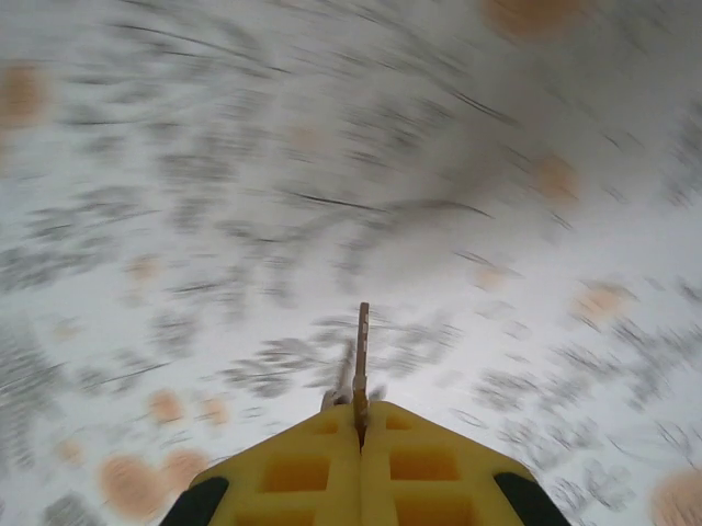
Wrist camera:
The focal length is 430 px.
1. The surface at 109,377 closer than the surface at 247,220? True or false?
false
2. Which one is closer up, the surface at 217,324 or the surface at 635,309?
It's the surface at 635,309.
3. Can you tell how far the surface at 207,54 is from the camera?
Roughly 0.170 meters.
